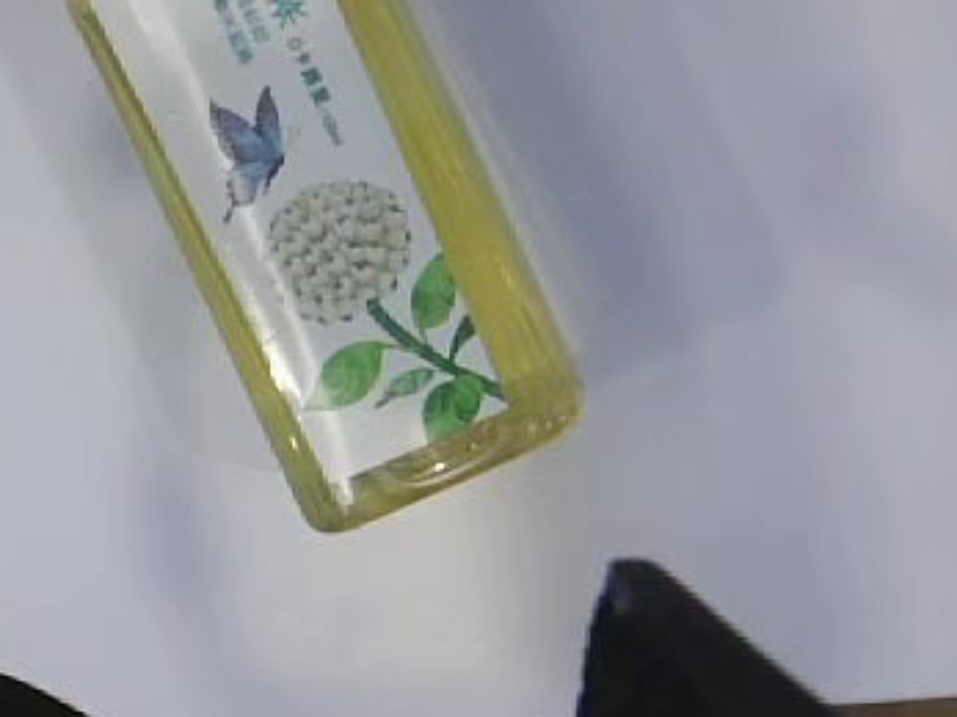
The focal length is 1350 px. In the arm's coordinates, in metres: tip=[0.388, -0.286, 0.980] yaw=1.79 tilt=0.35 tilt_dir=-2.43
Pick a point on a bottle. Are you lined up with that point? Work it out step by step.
Bottle: at (293, 125)
Going straight down, the gripper lands at: (378, 380)
Offset right in the picture ≈ -0.015 m
Offset up in the picture ≈ 0.046 m
Picture right, in the arm's axes = (cos(yaw), sin(yaw)) = (cos(1.79), sin(1.79)) = (-0.217, 0.976)
Picture up, in the arm's axes = (-sin(yaw), cos(yaw)) = (-0.976, -0.217)
Move = offset right * picture right + offset up * picture up = -0.015 * (-0.217, 0.976) + 0.046 * (-0.976, -0.217) = (-0.042, -0.025) m
New position = tip + move = (0.388, -0.286) + (-0.042, -0.025) = (0.346, -0.311) m
Length of the move = sqrt((-0.042)^2 + (-0.025)^2) = 0.049 m
Lined up (within 0.02 m)? 0.049 >= 0.02, so no
